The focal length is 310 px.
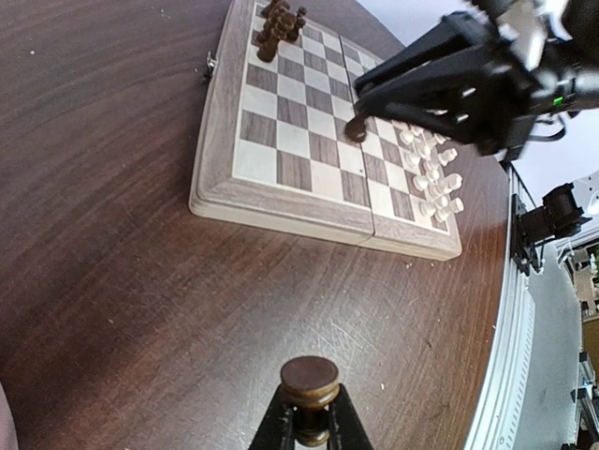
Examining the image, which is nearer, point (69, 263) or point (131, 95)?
point (69, 263)

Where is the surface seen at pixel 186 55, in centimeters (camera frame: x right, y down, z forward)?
(-11.4, -16.6, 24.8)

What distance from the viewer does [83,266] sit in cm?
15.4

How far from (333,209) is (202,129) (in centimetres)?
11.6

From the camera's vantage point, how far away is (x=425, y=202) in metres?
0.305

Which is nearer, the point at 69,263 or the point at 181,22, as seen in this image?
the point at 69,263

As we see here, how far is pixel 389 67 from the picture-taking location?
6.61 inches

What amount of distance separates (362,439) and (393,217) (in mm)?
232

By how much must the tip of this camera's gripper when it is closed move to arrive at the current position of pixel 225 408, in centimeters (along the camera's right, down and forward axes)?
(-5.2, 5.4, 7.6)

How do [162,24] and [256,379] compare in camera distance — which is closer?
[256,379]

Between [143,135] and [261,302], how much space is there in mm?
148

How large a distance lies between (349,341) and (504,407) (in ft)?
0.948

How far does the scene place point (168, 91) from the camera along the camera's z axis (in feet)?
0.739

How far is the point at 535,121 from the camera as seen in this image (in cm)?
14.4

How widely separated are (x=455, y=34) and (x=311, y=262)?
0.192 meters

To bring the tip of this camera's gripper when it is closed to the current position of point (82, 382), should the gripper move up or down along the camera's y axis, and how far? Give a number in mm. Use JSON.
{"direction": "down", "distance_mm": 29}

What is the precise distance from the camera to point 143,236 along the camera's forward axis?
18.1 cm

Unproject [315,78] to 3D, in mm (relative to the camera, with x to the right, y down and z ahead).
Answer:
(8, -158, 294)

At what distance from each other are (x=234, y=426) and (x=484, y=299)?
1.141 ft

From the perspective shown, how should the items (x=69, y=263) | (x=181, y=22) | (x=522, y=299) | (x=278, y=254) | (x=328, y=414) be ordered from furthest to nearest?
1. (x=522, y=299)
2. (x=181, y=22)
3. (x=278, y=254)
4. (x=69, y=263)
5. (x=328, y=414)

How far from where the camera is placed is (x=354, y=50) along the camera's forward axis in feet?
1.201

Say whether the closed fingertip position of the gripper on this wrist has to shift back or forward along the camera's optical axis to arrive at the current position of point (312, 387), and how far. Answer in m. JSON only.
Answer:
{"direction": "back", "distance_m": 0.018}

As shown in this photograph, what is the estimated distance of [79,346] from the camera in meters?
0.137

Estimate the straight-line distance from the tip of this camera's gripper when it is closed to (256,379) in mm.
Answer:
108

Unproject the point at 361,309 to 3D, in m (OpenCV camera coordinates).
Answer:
(0.044, 0.063, 0.253)

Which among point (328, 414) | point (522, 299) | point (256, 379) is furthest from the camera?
point (522, 299)

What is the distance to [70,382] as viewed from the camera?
4.99 inches
